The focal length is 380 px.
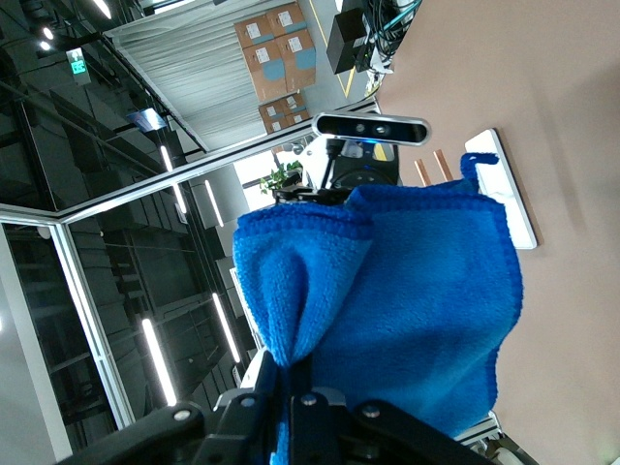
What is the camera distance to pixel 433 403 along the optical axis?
6.08 inches

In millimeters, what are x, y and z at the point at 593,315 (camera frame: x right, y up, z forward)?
(435, -126, 575)

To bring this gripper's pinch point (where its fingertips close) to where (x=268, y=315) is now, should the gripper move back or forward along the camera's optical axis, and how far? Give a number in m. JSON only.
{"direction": "back", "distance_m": 0.023}

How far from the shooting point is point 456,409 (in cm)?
16.2

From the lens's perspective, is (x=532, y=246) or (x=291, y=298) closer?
(x=291, y=298)

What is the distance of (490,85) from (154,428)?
714mm

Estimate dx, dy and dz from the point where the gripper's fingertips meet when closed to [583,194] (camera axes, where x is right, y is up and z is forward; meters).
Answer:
(0.392, 0.116, 0.358)

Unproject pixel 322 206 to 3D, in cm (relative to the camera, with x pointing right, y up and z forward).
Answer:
(0.4, 1.0, 14.2)

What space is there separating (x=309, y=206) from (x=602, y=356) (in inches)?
26.35

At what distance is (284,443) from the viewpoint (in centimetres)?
12.9

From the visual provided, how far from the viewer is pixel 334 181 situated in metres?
0.317

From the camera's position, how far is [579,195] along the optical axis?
0.530m

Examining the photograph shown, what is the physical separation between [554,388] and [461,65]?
65.9cm

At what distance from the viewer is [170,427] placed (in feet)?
0.338

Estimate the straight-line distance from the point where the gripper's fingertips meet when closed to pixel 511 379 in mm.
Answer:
942

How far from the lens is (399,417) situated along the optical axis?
0.106 meters

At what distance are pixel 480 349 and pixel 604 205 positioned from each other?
477 millimetres

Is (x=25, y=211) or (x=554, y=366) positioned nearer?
(x=554, y=366)

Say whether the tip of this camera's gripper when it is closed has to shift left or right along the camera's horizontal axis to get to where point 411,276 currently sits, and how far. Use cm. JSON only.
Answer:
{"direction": "right", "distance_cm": 5.0}

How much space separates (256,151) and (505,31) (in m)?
0.795

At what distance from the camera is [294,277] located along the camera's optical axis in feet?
0.459

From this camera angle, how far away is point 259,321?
14.1cm

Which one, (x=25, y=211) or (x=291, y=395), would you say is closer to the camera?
(x=291, y=395)

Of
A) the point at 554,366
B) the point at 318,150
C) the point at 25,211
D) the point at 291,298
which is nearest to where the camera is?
the point at 291,298

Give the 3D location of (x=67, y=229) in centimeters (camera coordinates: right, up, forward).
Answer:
(-77.7, 1.6, 117.8)

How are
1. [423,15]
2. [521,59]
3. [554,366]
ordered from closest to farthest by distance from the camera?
[521,59] < [554,366] < [423,15]

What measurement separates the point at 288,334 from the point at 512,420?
1096 millimetres
